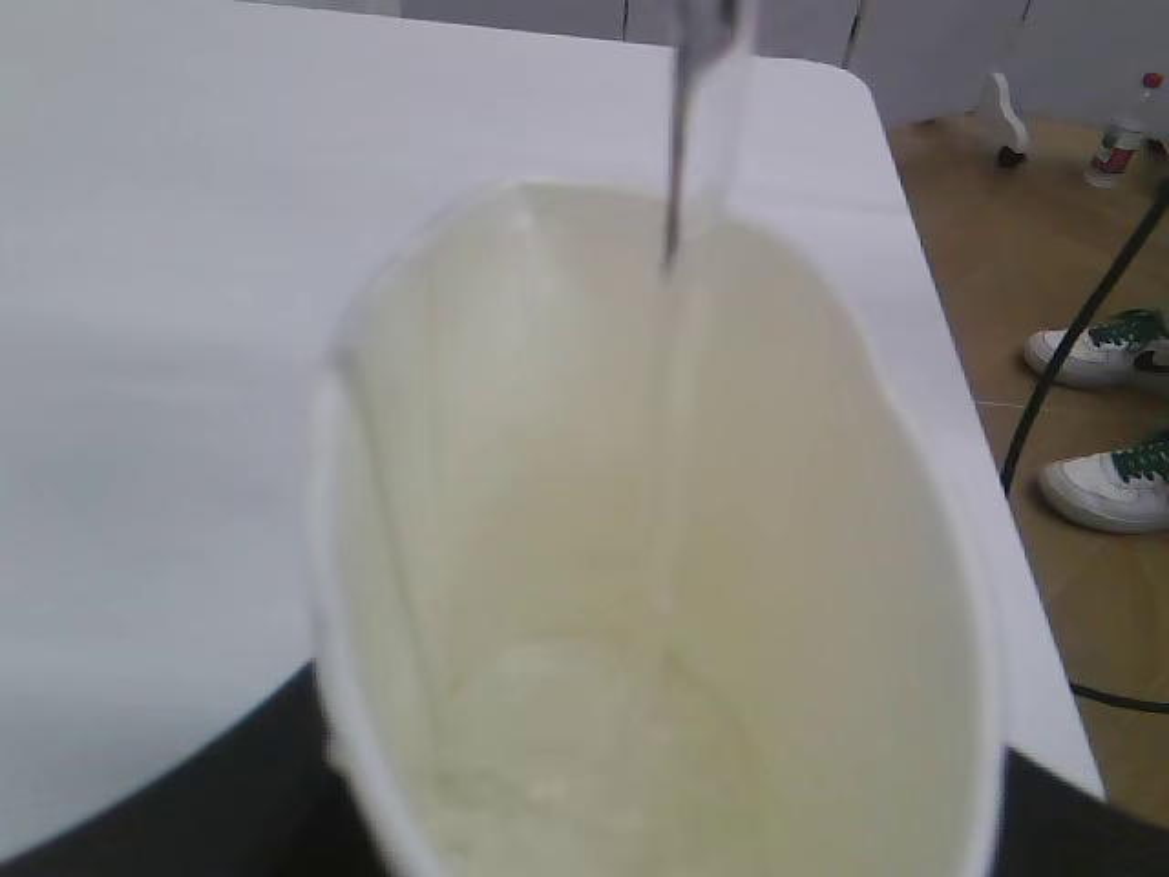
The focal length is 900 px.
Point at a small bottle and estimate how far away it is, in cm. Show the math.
Pixel: (1126, 128)
Opposite edges: (1100, 186), (1152, 74)
Size in the image = sqrt((1152 - 1100)**2 + (186 - 74)**2) = 123 px
True size ~ 23.2 cm
Distance from the camera = focal length * true size / size in the image = 900 * 23.2 / 123 = 169.8 cm
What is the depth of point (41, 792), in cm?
18.6
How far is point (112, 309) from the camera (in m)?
0.291
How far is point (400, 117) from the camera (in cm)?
39.3
